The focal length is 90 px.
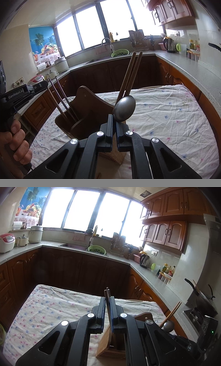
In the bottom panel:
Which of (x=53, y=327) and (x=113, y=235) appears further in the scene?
(x=113, y=235)

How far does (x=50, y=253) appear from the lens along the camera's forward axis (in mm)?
1063

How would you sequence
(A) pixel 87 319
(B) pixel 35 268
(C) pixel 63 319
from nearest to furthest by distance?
(A) pixel 87 319, (C) pixel 63 319, (B) pixel 35 268

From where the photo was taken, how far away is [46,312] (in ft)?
0.833

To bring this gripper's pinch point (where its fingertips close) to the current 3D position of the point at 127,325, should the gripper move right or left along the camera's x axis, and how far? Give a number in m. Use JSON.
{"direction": "right", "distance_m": 0.018}

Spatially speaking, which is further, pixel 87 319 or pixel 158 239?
pixel 158 239

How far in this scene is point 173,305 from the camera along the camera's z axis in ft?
1.570

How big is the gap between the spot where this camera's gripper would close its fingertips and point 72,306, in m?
0.269

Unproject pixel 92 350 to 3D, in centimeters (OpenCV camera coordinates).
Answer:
(-4.3, 23.1, 19.4)

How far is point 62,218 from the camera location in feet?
4.666

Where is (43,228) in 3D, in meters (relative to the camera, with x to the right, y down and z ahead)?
(-1.443, -1.129, 1.333)

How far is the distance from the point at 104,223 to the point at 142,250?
104.7cm

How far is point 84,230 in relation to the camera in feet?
5.374

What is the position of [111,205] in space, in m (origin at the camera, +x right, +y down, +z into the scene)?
(0.122, -1.635, 1.431)

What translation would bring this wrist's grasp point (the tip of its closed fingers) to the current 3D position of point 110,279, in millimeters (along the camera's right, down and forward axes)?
(74, -2, 1228)

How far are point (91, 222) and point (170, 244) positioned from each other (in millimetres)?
1566

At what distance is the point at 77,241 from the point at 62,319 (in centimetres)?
159.8

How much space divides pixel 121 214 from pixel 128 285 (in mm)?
1601

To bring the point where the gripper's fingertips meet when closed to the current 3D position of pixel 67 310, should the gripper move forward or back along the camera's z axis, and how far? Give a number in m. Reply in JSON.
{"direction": "forward", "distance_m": 0.181}

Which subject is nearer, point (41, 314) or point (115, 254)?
point (41, 314)

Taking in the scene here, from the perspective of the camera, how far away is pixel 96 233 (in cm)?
154.4

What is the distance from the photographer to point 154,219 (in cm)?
101.2

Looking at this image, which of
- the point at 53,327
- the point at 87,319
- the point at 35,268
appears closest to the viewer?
the point at 87,319

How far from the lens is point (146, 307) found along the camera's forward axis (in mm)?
468

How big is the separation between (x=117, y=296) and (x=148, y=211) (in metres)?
1.731

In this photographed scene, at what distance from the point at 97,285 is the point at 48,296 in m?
1.073

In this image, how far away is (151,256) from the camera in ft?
5.120
